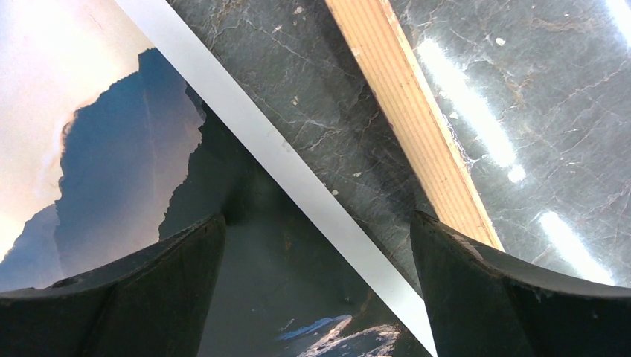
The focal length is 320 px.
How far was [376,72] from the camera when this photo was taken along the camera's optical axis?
0.362 feet

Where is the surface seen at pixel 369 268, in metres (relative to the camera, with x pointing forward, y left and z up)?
(0.158, -0.024, -0.044)

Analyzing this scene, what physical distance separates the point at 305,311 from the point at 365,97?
0.115m

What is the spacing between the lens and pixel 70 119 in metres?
0.144

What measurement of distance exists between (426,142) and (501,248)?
72mm

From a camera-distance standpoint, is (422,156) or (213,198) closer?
(422,156)

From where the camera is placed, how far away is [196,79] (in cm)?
13.4

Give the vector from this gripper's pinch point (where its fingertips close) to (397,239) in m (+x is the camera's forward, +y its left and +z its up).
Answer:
(0.006, -0.039, -0.010)

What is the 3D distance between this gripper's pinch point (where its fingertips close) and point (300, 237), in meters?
0.014

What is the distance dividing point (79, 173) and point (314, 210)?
11.5cm

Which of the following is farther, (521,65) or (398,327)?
(398,327)

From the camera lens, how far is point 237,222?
156mm

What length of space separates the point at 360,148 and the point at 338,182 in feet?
0.061

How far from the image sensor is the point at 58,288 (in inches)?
2.72

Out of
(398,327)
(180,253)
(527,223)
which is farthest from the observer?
(398,327)

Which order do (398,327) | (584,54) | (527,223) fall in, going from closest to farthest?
1. (584,54)
2. (527,223)
3. (398,327)

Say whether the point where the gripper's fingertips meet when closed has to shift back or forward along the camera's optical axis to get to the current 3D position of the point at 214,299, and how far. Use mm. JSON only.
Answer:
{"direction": "forward", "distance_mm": 25}

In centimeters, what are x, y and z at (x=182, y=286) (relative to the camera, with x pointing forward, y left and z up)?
(10.3, 4.4, -3.4)

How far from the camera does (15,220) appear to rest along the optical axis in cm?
16.6

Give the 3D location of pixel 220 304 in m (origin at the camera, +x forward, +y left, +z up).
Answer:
(0.175, 0.055, -0.068)

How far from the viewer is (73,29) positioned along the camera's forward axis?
13.0 centimetres

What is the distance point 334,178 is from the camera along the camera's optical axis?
14.6 cm

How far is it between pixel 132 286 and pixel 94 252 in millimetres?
122

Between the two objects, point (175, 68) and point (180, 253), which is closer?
point (180, 253)

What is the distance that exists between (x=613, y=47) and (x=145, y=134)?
19.3cm

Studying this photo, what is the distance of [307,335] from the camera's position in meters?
0.178

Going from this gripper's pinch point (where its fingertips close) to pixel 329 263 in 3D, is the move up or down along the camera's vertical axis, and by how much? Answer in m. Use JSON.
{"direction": "down", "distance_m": 0.023}
